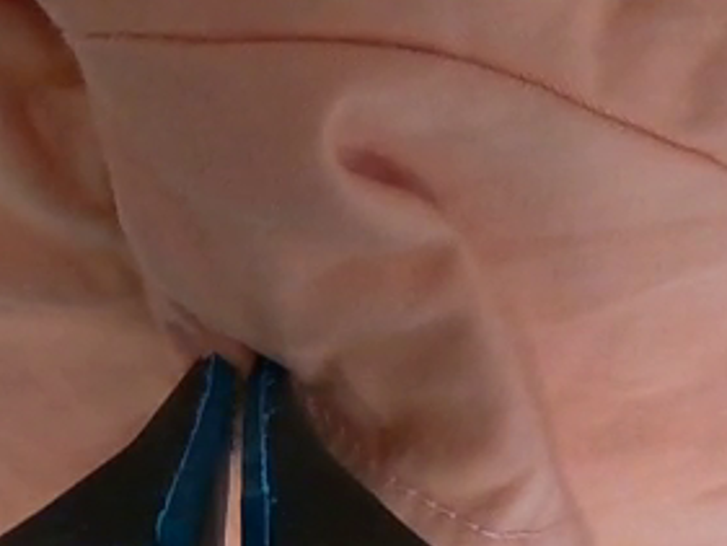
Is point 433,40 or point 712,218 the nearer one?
point 433,40

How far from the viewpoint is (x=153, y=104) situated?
13.1cm

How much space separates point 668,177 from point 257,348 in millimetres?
64

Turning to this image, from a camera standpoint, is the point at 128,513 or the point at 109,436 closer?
the point at 128,513

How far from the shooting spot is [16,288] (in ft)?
0.482

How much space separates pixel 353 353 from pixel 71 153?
0.050 meters

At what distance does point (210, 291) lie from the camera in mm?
146

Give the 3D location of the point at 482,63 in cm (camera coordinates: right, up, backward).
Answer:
(1.5, 2.7, -13.2)

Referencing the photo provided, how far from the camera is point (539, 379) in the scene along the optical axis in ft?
0.551

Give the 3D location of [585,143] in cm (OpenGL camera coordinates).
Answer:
(3.0, 1.8, -14.2)

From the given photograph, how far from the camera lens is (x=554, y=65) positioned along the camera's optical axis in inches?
5.29

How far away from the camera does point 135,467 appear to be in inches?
3.91

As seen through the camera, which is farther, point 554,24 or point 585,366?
point 585,366

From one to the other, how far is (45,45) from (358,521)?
0.077 m

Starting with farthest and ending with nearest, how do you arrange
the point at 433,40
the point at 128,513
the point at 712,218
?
the point at 712,218 → the point at 433,40 → the point at 128,513

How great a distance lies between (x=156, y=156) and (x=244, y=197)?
1.3cm

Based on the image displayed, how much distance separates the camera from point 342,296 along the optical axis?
0.478 feet

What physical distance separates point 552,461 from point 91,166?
0.095 m

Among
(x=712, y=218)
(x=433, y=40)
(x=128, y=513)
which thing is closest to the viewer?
(x=128, y=513)

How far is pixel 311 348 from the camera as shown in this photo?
150 millimetres

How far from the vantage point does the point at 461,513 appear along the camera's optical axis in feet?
0.577

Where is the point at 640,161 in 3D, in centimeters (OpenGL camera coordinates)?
(3.8, 1.6, -14.4)

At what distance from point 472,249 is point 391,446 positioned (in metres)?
0.037
